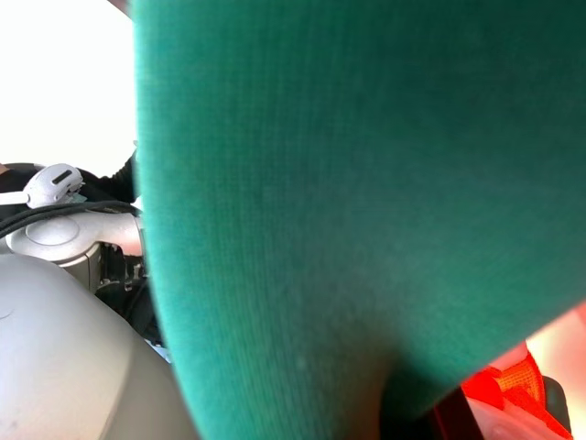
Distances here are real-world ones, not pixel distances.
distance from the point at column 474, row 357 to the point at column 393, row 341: 0.6 inches
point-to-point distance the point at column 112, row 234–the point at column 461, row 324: 12.1 inches
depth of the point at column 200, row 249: 2.1 inches
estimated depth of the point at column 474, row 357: 2.5 inches
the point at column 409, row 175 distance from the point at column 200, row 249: 1.3 inches
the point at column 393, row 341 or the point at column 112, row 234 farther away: the point at column 112, row 234
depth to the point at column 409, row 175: 2.1 inches
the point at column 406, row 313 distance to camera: 2.3 inches
